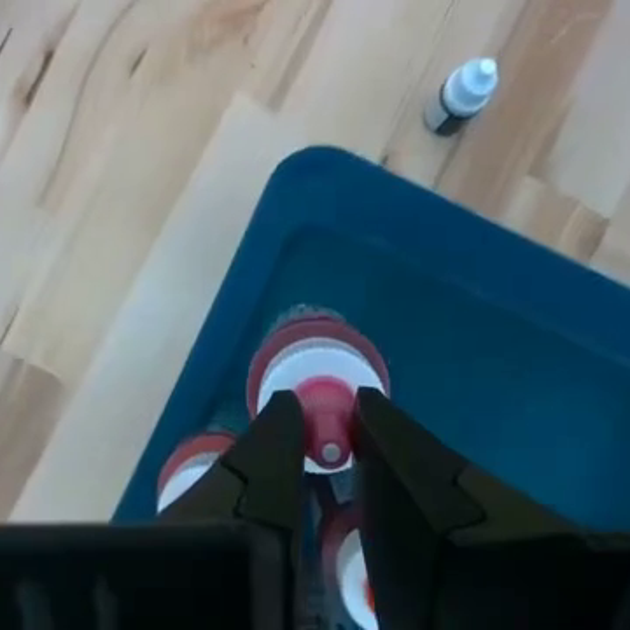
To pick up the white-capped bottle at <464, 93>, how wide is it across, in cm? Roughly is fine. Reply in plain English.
Measured across, the white-capped bottle at <464, 93> comes to 2 centimetres.

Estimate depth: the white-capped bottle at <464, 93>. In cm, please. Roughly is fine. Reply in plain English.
The camera sees the white-capped bottle at <464, 93> at a depth of 22 centimetres.

